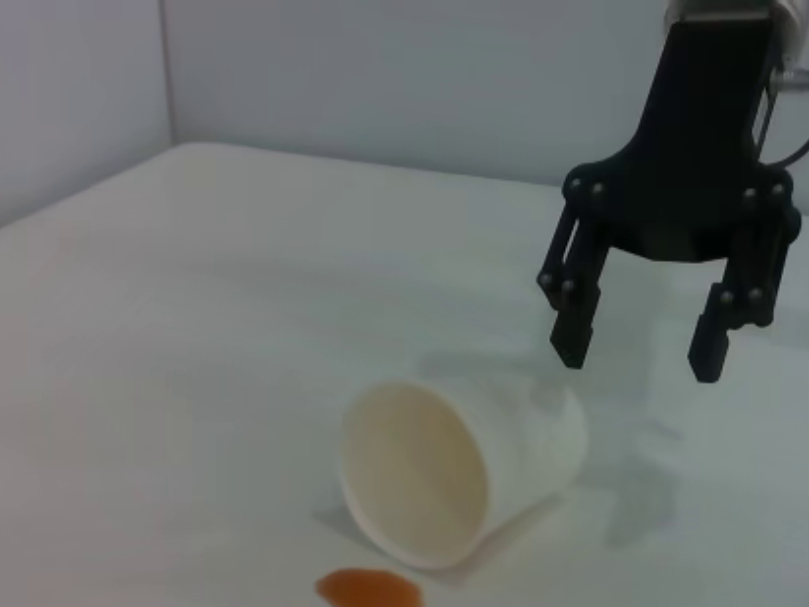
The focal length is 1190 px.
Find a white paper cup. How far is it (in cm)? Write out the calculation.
Pixel: (456, 468)
Endpoints: (458, 378), (471, 554)
Size in pixels = sqrt((471 - 458)^2 + (554 - 378)^2) = 176 px
True size ≈ 6.7 cm
Distance = focal length * true size / size in pixels = 1190 * 6.7 / 176 = 45.3 cm
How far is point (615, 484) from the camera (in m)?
0.51
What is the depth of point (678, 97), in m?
0.45
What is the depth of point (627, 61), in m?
0.87
